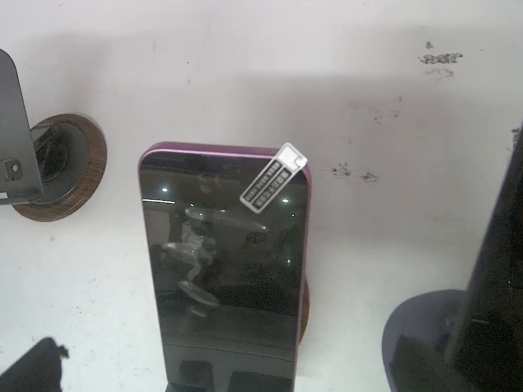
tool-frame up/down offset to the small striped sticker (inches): up by 0.9
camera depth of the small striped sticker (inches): 5.1
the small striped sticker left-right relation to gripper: right
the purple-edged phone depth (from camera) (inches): 6.1
